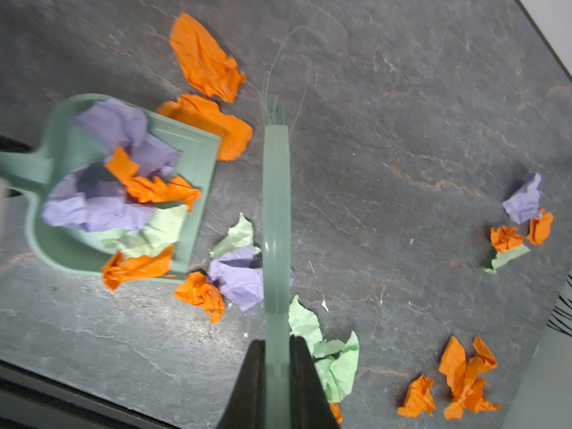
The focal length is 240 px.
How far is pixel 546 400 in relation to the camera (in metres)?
0.444

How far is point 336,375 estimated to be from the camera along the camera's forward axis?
11.65 inches

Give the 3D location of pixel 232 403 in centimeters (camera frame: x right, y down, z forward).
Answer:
(-1.4, 4.7, 6.3)

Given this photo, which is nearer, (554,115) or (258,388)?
(258,388)

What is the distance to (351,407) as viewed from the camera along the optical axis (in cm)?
32.8

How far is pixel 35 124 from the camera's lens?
8.12 inches

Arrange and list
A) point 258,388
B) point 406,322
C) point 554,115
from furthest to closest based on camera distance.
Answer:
point 554,115 → point 406,322 → point 258,388

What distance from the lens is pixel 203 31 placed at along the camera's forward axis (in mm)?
225

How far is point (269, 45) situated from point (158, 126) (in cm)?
15.2

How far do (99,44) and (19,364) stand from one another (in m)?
0.290

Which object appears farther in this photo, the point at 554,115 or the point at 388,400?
the point at 554,115

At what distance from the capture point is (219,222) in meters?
0.263

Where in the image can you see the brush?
[276, 207]

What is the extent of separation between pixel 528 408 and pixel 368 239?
46.3 centimetres

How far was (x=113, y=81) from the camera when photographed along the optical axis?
224 millimetres

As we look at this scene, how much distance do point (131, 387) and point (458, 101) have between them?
0.532m

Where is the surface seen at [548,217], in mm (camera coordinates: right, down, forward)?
(414, 4, 398)

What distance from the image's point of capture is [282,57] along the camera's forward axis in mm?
274

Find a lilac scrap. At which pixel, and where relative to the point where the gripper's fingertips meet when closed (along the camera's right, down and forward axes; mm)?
[237,278], offset (-46, 13, 157)
